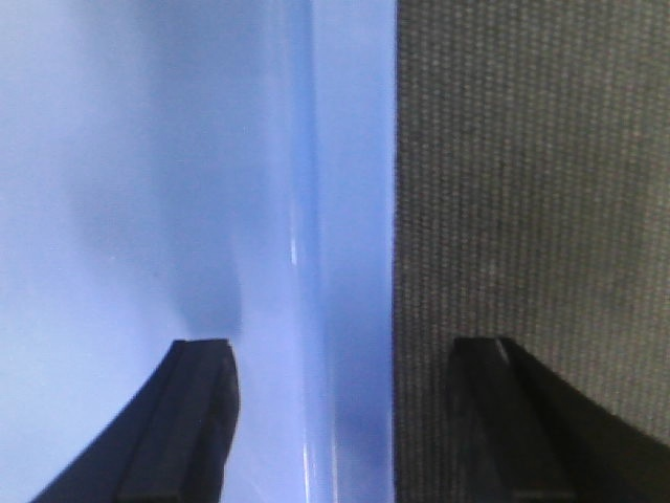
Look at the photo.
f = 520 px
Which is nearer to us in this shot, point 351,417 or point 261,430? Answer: The closer one is point 351,417.
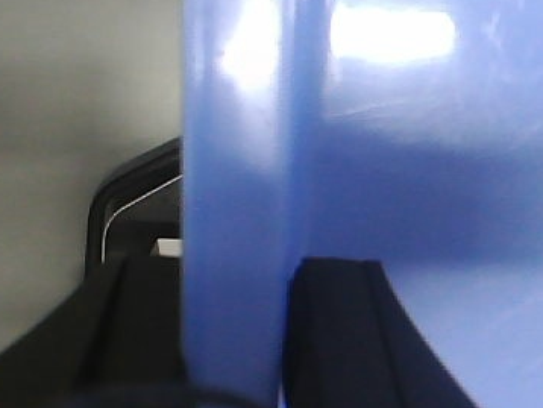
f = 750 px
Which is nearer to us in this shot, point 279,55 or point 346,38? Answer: The closer one is point 279,55.
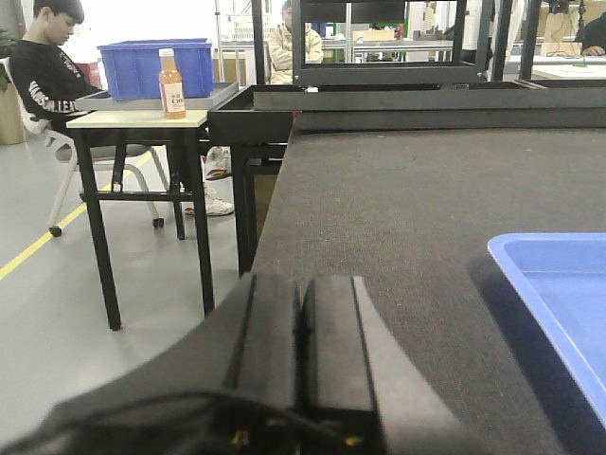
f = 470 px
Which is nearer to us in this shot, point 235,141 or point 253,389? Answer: The closer one is point 253,389.
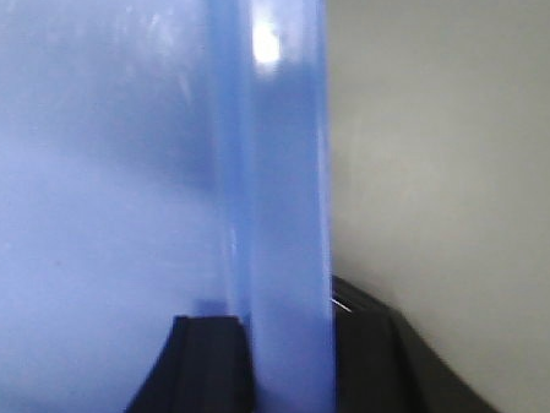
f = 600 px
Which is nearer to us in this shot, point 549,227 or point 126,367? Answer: The closer one is point 126,367.
